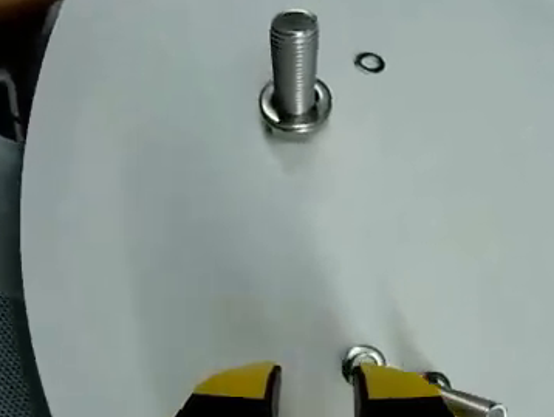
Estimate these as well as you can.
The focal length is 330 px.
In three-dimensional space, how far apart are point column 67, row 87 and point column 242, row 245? 195 mm
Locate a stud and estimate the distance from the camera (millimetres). column 294, row 67, 125 mm
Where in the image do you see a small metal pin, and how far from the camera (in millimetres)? column 472, row 405, 75 mm
